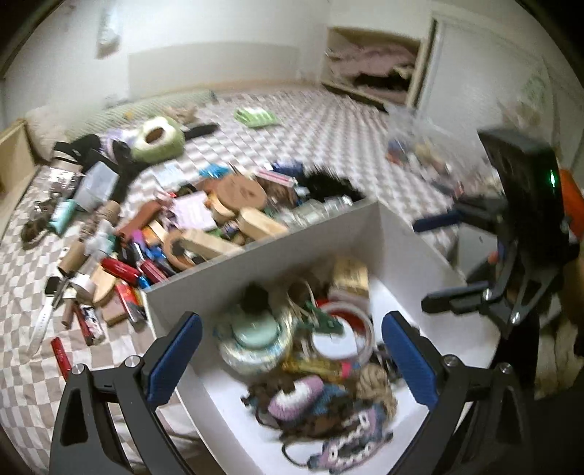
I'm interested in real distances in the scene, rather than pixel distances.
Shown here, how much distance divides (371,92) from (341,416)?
1.710 meters

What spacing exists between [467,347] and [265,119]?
87.9 cm

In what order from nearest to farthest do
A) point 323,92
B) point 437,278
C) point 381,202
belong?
point 437,278 < point 381,202 < point 323,92

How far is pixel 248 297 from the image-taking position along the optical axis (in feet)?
0.802

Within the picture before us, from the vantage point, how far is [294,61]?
1.199m

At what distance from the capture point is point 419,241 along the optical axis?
0.255m

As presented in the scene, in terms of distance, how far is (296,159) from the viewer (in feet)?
1.999

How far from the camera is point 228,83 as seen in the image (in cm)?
110.6

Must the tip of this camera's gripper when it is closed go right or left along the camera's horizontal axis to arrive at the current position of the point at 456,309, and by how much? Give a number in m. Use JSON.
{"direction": "right", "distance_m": 0.111}

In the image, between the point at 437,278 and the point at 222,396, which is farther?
the point at 437,278

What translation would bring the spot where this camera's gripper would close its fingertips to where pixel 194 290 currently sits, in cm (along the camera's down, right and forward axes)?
(0.2, -8.8, 6.3)

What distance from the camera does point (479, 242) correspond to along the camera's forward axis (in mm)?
414

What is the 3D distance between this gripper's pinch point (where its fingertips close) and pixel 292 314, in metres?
0.125

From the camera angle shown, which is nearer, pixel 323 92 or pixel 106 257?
pixel 106 257

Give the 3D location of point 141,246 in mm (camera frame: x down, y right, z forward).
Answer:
(-7, -240, 307)

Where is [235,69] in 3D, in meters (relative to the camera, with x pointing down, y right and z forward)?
(-1.145, -0.344, 1.049)

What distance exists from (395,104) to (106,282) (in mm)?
1646

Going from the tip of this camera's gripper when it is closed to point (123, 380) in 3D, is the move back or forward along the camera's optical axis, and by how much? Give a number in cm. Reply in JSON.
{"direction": "back", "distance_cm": 7.9}

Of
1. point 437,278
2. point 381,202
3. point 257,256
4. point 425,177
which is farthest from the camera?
point 425,177

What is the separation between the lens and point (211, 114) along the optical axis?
0.866 m

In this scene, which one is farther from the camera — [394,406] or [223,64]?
[223,64]

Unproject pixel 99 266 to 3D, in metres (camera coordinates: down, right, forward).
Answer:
(0.026, -0.303, 0.263)

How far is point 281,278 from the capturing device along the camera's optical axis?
28.2cm

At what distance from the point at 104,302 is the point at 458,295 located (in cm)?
40.7

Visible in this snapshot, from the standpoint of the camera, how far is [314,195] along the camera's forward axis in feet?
1.474

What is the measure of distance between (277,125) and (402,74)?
2.980ft

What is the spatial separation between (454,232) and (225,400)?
58.1 centimetres
